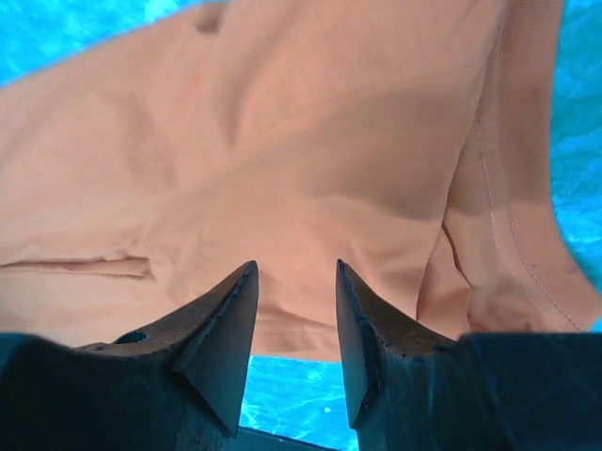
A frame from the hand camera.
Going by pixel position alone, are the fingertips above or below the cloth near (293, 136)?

Below.

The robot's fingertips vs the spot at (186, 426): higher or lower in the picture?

Higher.

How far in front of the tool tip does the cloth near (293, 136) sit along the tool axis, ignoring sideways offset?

About 0.054 meters.

